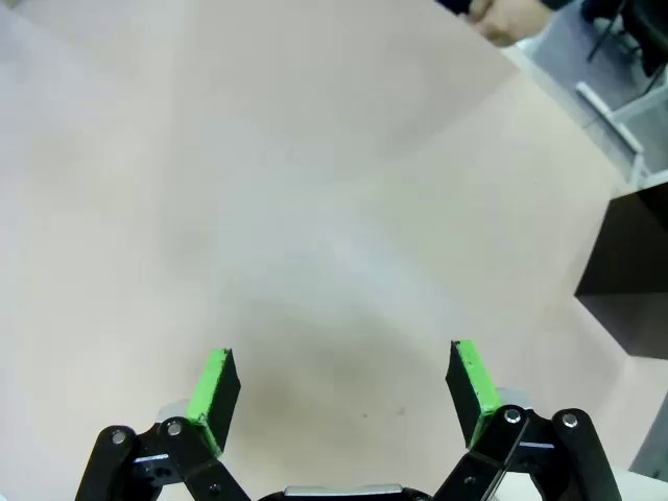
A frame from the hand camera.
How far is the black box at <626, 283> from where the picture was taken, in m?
0.225

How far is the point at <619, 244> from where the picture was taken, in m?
0.257

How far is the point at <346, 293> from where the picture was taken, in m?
0.252

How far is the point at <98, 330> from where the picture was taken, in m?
0.224

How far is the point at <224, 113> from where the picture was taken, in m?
0.251

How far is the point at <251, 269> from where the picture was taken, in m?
0.244

